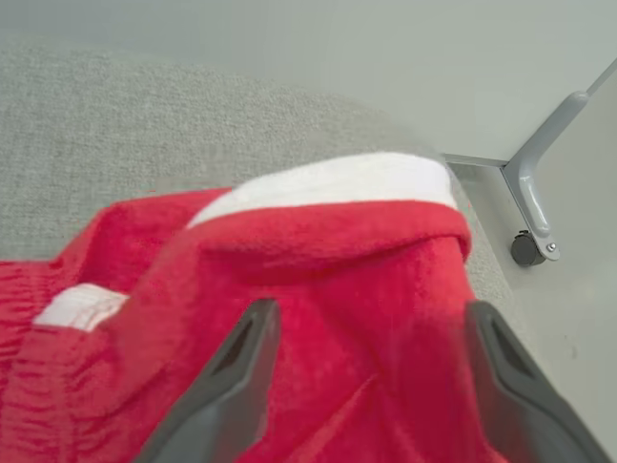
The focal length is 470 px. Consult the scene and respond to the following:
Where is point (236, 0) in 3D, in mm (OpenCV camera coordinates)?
(-73, -237, 512)

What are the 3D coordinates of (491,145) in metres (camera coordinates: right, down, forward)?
(0.307, -0.144, 0.775)

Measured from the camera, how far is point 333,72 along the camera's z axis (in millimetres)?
603

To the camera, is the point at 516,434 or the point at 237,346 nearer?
the point at 516,434

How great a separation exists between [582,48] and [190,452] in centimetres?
74.8

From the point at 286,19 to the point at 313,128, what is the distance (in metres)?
0.315

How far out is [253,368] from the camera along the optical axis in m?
0.088

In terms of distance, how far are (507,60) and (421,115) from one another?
0.445ft

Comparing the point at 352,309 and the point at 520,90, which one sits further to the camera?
the point at 520,90

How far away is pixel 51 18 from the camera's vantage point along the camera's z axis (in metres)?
0.496

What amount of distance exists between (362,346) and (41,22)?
20.34 inches

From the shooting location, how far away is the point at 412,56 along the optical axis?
23.75 inches

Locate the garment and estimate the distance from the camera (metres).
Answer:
[334, 314], 0.133 metres

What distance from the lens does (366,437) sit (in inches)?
4.80

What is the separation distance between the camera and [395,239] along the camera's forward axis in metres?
0.128

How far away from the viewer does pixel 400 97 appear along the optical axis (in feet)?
2.151

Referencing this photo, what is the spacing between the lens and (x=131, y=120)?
224 millimetres

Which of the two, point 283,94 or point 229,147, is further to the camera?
point 283,94
